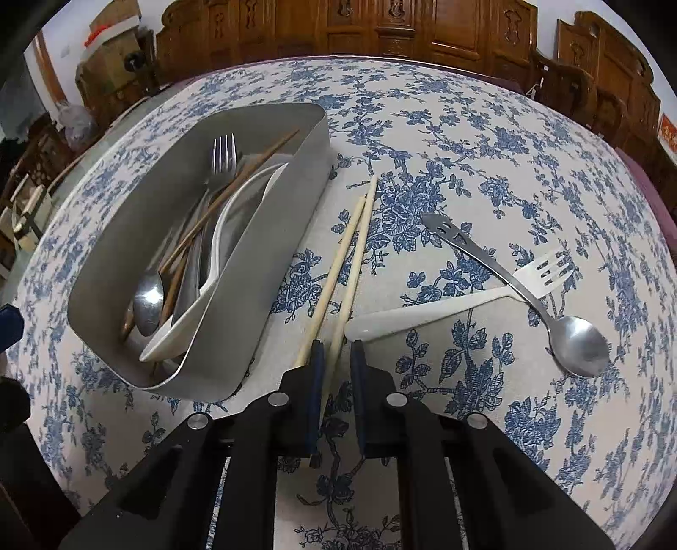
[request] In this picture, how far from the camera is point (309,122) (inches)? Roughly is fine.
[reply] Somewhere near 7 in.
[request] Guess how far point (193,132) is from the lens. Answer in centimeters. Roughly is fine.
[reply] Maybe 17 cm.
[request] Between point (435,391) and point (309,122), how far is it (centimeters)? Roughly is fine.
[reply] That's roughly 20 cm.
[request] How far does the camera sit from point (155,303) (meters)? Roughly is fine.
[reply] Somewhere near 0.14 m.
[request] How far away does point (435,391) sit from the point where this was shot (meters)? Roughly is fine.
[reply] The camera is 0.12 m from point (435,391).
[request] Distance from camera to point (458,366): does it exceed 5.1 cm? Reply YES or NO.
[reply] YES
